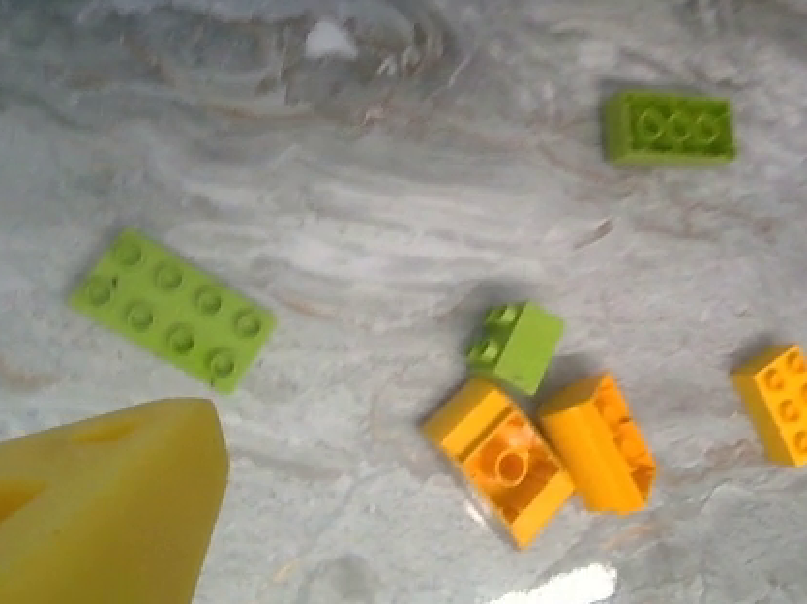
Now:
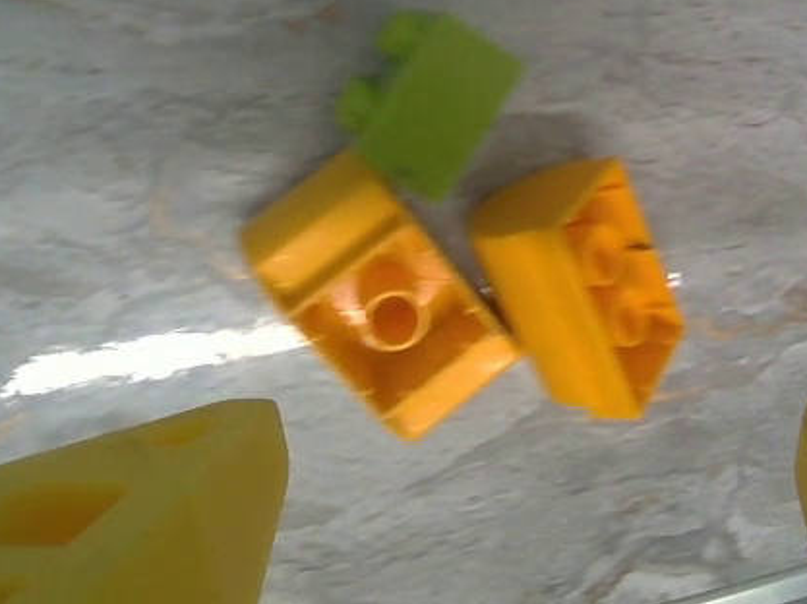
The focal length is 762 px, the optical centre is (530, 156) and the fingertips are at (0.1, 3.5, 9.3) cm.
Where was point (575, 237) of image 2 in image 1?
[597, 411]
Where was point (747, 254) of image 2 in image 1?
[680, 430]
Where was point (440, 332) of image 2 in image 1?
[534, 473]
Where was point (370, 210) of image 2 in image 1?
[497, 403]
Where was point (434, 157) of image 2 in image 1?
[531, 369]
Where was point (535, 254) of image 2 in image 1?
[582, 416]
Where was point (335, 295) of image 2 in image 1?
[483, 452]
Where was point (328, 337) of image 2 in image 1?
[478, 479]
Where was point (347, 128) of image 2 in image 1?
[471, 369]
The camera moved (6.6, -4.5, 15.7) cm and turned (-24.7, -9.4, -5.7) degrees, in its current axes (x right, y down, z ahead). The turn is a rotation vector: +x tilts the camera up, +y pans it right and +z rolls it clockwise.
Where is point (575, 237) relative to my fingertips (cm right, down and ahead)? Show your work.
In image 1: (597, 411)
Lens distortion: small
Corrected for the turn = (597, 411) rotated by (24.7, 9.4, 5.7) degrees = (712, 87)
Shift in y = 87 - 237 = -150 px
Pixels from centre = 87 - 156 = -69 px
Depth = (focal length * move down - pixels from centre * move ahead) / shift = (762 * (-4.5) - (-69) * 15.7) / (-150) = (-3429 - (-1083.3)) / (-150) = -2345.7 / (-150) = 15.6 cm
Right of the camera = (x - centre x) * depth / focal length = (575 - 530) * 15.6 / 762 = 0.9 cm
Down from the camera = (y - centre y) * depth / focal length = (237 - 156) * 15.6 / 762 = 1.7 cm
From the fingertips = (right, down, depth) - fingertips = (0.9, 1.7, 15.6) - (0.1, 3.5, 9.3) = (0.8, -1.8, 6.3) cm
Between the fingers? no
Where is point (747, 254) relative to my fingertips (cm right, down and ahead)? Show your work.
In image 1: (680, 430)
Lens distortion: small
Corrected for the turn = (680, 430) rotated by (24.7, 9.4, 5.7) degrees = (792, 114)
Shift in y = 114 - 254 = -140 px
Pixels from centre = 114 - 156 = -42 px
Depth = (focal length * move down - pixels from centre * move ahead) / shift = (762 * (-4.5) - (-42) * 15.7) / (-140) = (-3429 - (-659.4)) / (-140) = -2769.6 / (-140) = 19.8 cm
Right of the camera = (x - centre x) * depth / focal length = (747 - 530) * 19.8 / 762 = 5.6 cm
Down from the camera = (y - centre y) * depth / focal length = (254 - 156) * 19.8 / 762 = 2.5 cm
From the fingertips = (right, down, depth) - fingertips = (5.6, 2.5, 19.8) - (0.1, 3.5, 9.3) = (5.5, -1.0, 10.5) cm
Between the fingers? no
